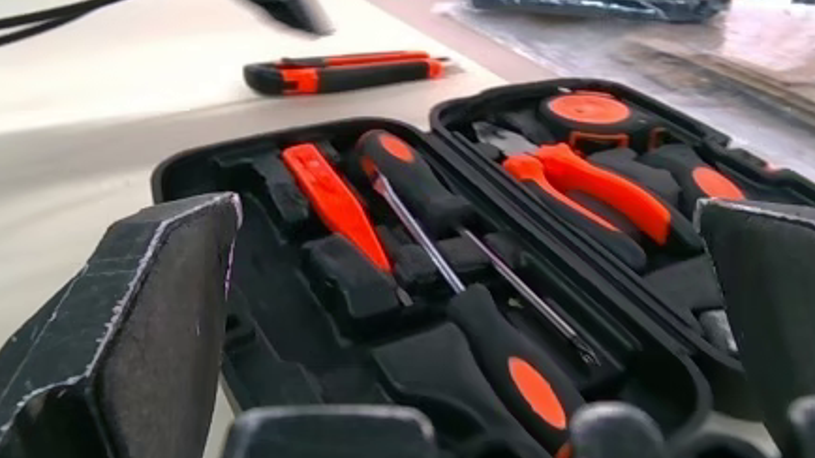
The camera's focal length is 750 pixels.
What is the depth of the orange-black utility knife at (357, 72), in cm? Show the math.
True size ≈ 14.4 cm
Opposite edges: (247, 80), (444, 66)
Size in pixels = √((444 - 247)² + (80 - 66)²) = 197 px
Distance from the camera = focal length · true size / size in pixels = 750 · 14.4 / 197 = 54.8 cm
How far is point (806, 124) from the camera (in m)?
0.50
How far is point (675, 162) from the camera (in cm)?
38.8
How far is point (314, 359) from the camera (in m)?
0.27
